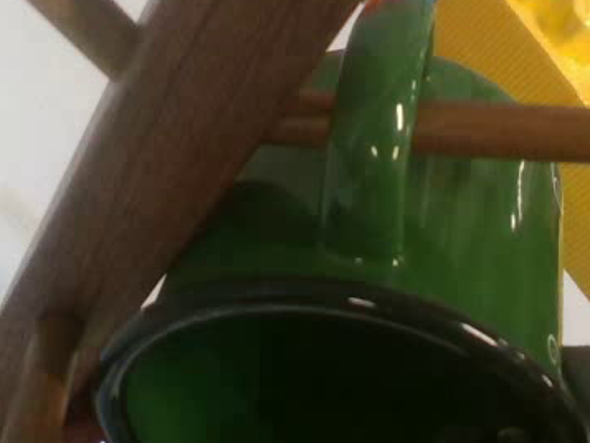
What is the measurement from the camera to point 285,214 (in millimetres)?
162

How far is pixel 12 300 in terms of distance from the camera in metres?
0.212

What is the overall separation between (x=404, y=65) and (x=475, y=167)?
0.096 feet

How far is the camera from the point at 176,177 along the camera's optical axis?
166mm

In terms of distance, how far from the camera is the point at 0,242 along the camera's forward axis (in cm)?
43.2

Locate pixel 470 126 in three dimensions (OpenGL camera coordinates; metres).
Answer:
(0.027, 0.015, -0.154)

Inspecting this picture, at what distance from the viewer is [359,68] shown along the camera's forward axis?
0.483 feet

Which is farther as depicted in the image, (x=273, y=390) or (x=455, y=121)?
(x=273, y=390)

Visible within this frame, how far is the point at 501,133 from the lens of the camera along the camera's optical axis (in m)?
0.154

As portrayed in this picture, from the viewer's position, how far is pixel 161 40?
0.478 ft

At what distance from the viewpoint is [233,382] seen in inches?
8.04

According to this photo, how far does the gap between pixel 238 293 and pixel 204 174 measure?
0.026m

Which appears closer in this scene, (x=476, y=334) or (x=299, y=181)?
(x=476, y=334)

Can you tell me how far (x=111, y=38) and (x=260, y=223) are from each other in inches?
1.43

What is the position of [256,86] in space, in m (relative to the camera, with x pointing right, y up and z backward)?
(-0.006, 0.020, -0.147)

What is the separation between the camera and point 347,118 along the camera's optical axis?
14.4 centimetres

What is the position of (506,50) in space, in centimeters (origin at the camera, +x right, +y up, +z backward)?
(18.1, 14.7, -85.2)

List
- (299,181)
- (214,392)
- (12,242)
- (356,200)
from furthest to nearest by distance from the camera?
(12,242) → (214,392) → (299,181) → (356,200)

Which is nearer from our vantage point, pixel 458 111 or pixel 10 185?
pixel 458 111

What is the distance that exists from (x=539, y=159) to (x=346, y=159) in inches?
1.38

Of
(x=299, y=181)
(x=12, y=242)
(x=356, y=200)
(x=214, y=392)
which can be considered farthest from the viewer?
(x=12, y=242)

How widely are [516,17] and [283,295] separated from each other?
0.735 metres

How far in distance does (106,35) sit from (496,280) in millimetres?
71
